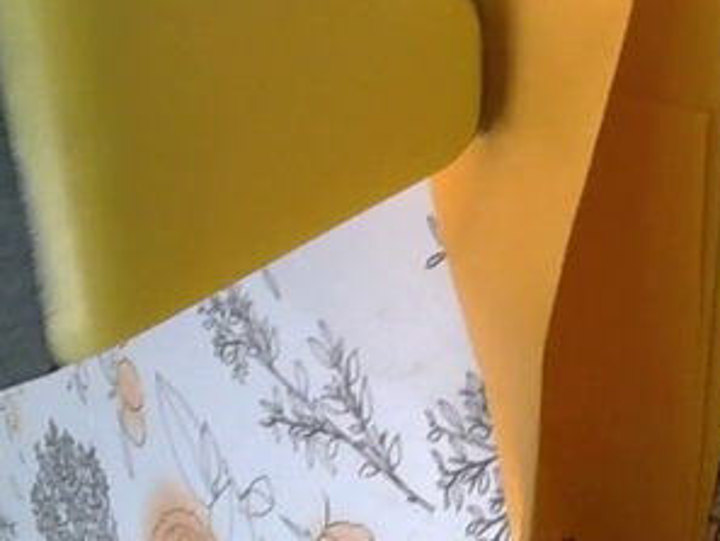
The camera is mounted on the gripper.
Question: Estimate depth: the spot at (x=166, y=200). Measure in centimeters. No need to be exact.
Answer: roughly 7 centimeters

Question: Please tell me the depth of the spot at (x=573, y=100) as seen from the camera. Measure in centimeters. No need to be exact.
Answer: roughly 8 centimeters

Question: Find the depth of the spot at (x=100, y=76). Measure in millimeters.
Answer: roughly 65 millimeters

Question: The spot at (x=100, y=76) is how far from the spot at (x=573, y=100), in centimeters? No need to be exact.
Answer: roughly 4 centimeters

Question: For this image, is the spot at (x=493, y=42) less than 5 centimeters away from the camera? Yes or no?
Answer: no

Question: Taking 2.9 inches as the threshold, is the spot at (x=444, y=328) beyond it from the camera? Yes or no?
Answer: yes

